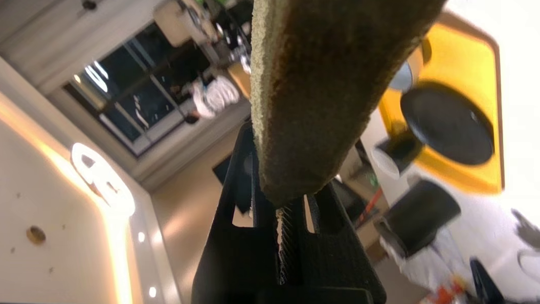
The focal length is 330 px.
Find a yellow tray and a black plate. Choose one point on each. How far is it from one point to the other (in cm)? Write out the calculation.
Yellow tray: pixel (463, 65), depth ≈ 51.6 cm
Black plate: pixel (449, 124), depth ≈ 62.5 cm
Difference across the image ≈ 9.8 cm
Depth difference = 62.5 - 51.6 = 10.9 cm
Total distance = sqrt(difference across the image^2 + depth difference^2) = sqrt(9.8^2 + 10.9^2) = 14.7 cm
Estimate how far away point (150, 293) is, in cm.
356.1
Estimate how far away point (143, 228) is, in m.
4.448
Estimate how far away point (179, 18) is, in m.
4.284
